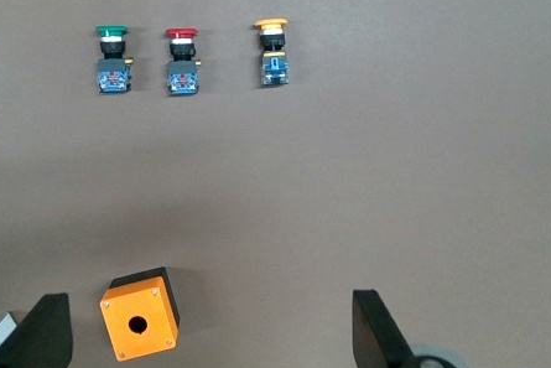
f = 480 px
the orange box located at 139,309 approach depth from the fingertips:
14.8 in
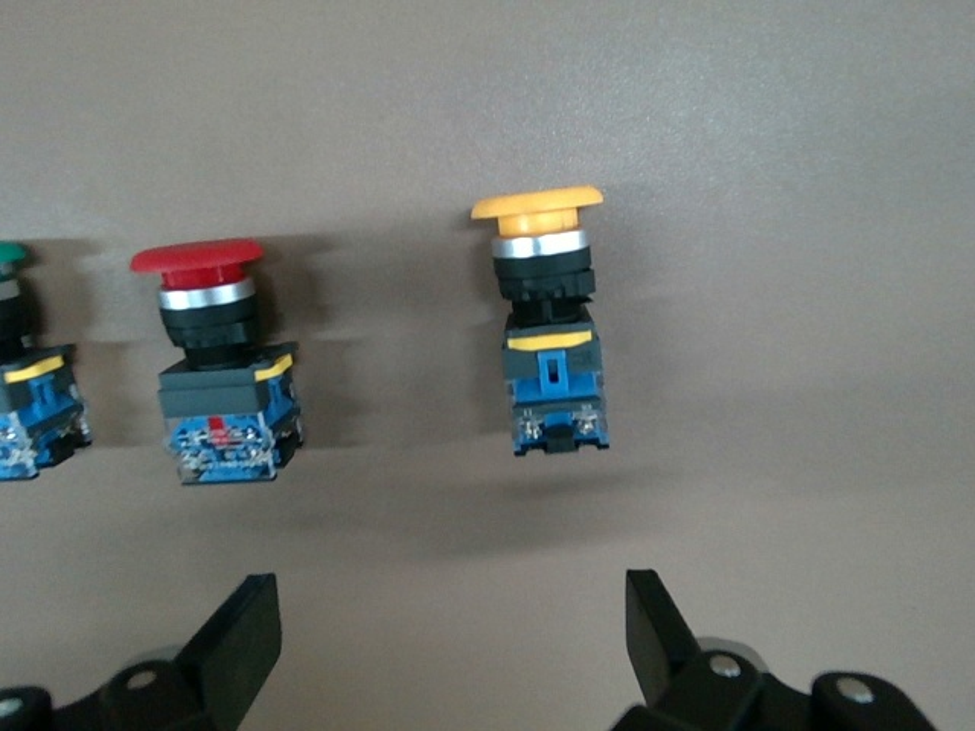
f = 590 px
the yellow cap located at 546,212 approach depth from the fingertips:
0.7 in
